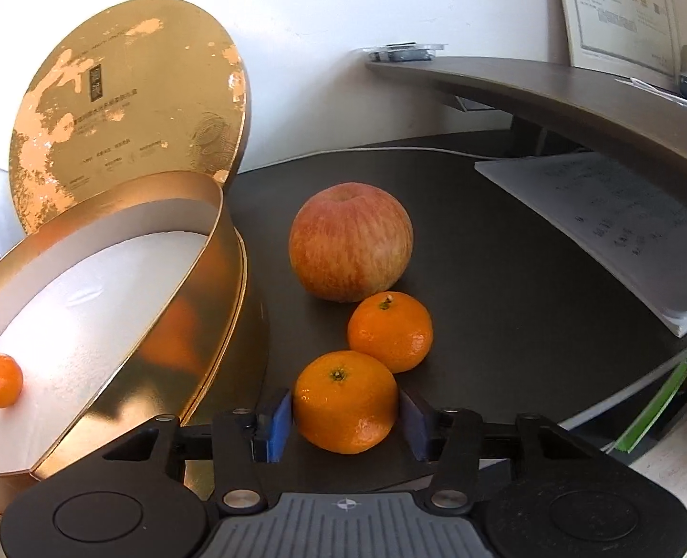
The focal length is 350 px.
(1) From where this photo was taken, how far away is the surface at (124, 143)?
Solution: About 0.325 metres
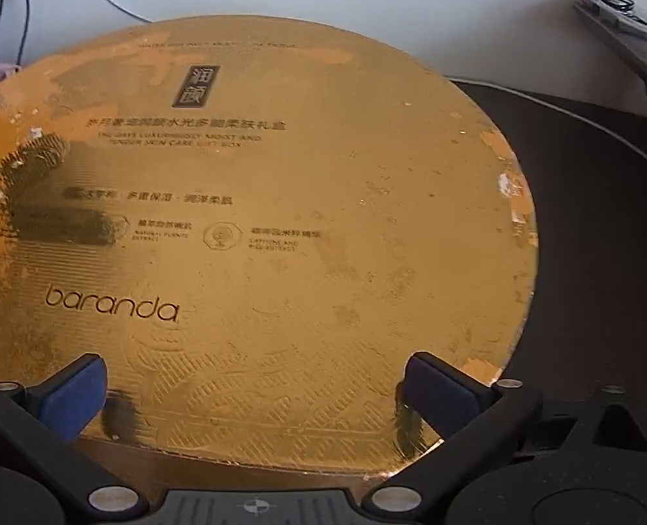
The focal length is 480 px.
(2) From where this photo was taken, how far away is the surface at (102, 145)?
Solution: About 0.229 metres
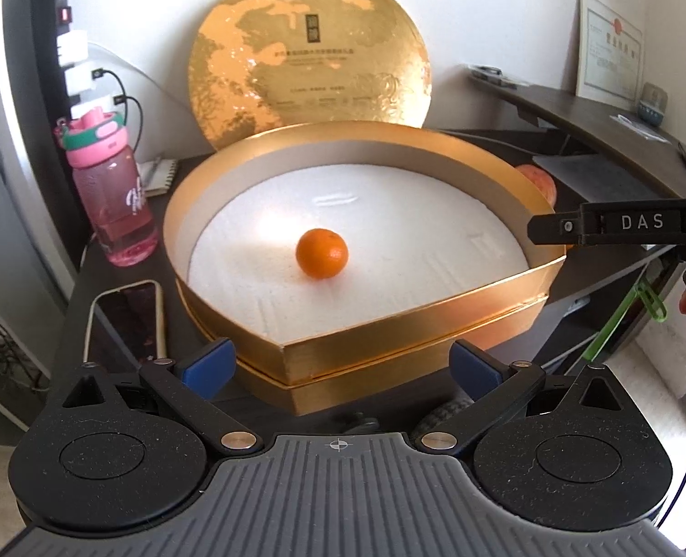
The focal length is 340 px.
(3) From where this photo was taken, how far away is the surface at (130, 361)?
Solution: About 0.234 metres
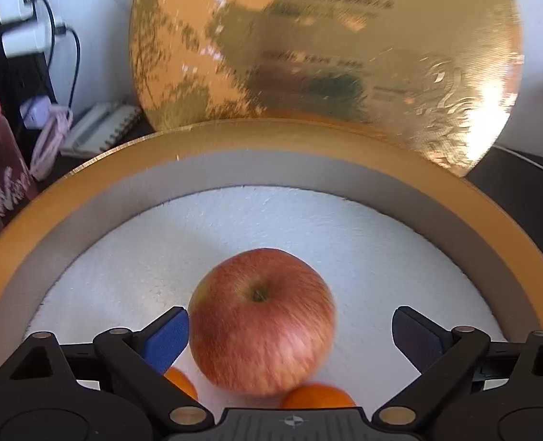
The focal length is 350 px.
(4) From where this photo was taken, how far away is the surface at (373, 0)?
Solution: About 0.243 metres
